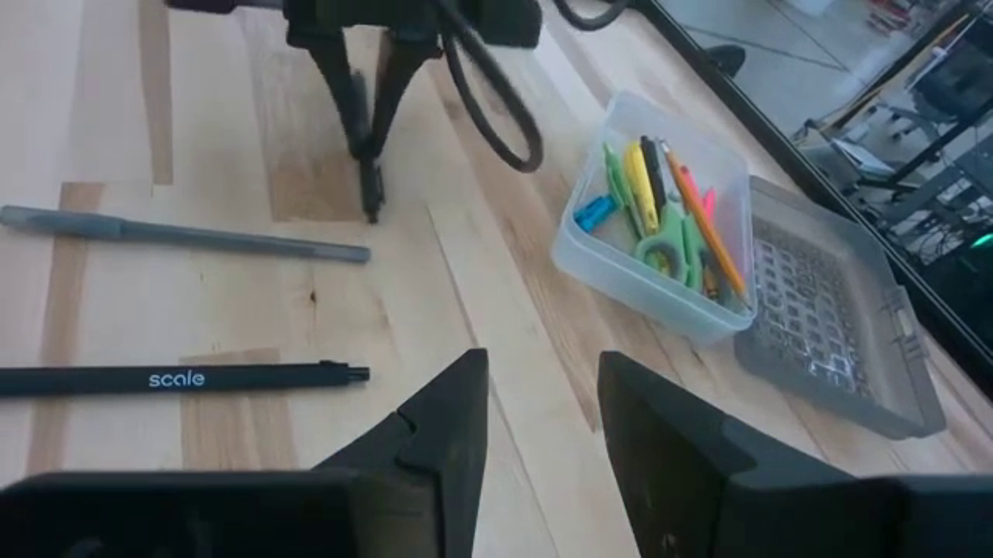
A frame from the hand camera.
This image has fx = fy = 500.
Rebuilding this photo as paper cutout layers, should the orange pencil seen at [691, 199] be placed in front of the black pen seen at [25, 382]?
No.
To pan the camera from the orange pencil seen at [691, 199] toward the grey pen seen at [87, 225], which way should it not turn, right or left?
Right.
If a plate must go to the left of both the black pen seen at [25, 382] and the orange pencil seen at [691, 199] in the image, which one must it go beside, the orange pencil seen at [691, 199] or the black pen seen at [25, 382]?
The black pen.
